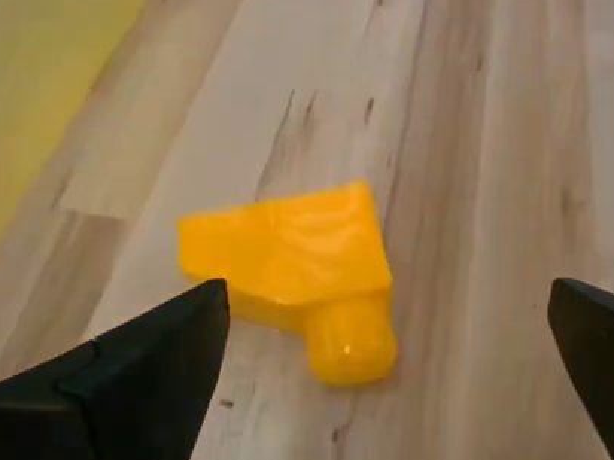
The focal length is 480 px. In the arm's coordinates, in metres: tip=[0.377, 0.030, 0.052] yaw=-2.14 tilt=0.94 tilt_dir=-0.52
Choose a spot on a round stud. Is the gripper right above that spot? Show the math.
Round stud: at (350, 344)
Where the gripper would land: (398, 360)
Gap right in the picture ~ -0.014 m
Gap up in the picture ~ 0.002 m
Picture right, in the arm's axes = (cos(yaw), sin(yaw)) = (cos(-2.14), sin(-2.14)) = (-0.539, -0.842)
Picture up, in the arm's axes = (-sin(yaw), cos(yaw)) = (0.842, -0.539)
Move = gap right * picture right + gap up * picture up = -0.014 * (-0.539, -0.842) + 0.002 * (0.842, -0.539) = (0.009, 0.011) m
New position = tip + move = (0.377, 0.030) + (0.009, 0.011) = (0.386, 0.041) m
Distance to move = sqrt(0.009**2 + 0.011**2) = 0.014 m
Lined up (within 0.02 m)? 0.014 < 0.02, so yes
